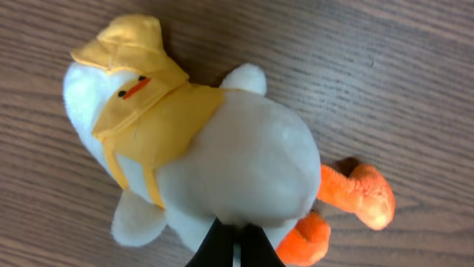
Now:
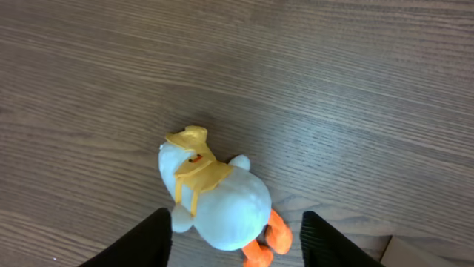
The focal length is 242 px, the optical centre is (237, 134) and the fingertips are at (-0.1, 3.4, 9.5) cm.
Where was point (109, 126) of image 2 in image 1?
[20, 46]
